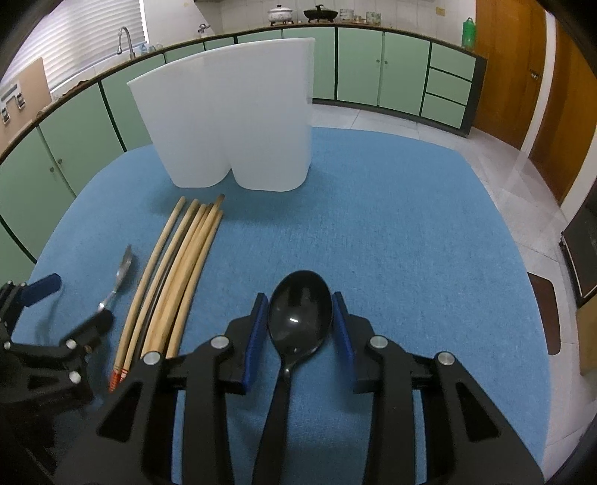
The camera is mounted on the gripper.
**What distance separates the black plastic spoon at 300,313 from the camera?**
Around 10.3 centimetres

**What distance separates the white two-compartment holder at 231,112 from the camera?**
Around 13.7 centimetres

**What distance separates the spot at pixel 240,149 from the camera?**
Around 16.4 centimetres

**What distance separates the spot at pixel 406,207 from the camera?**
Around 17.1 centimetres

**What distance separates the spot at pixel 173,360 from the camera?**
Around 6.6 centimetres

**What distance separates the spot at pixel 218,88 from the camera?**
Around 12.1 centimetres

